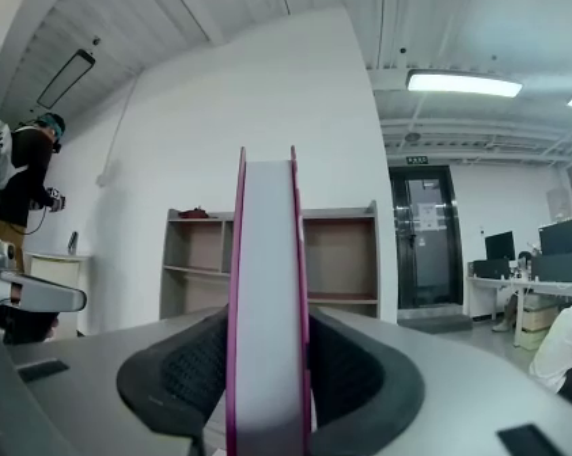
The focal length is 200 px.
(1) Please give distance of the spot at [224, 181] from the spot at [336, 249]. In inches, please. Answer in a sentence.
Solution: The spot at [224, 181] and the spot at [336, 249] are 24.3 inches apart.
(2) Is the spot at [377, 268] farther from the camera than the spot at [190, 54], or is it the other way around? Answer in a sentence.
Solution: Between the spot at [190, 54] and the spot at [377, 268], the one that lies farther from the camera is the spot at [190, 54].
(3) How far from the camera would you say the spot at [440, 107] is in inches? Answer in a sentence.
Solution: The spot at [440, 107] has a depth from the camera of 78.2 inches.
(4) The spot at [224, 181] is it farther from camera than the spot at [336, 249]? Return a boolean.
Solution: true
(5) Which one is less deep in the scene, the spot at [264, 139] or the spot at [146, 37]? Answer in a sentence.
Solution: Between the spot at [264, 139] and the spot at [146, 37], the one closer to the camera is the spot at [264, 139].
